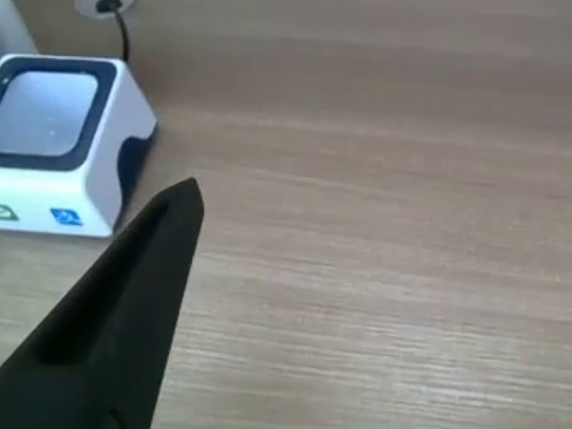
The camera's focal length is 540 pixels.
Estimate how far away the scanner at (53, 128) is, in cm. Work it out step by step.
Actual size: about 12.1 cm
Edge pixels: (45, 231), (59, 57)
Apparent size = sqrt((59 - 45)^2 + (231 - 57)^2) = 175 px
Distance from the camera = focal length * actual size / apparent size = 540 * 12.1 / 175 = 37.3 cm
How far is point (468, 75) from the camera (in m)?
0.472
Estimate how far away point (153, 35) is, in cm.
49.4
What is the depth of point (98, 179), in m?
0.352
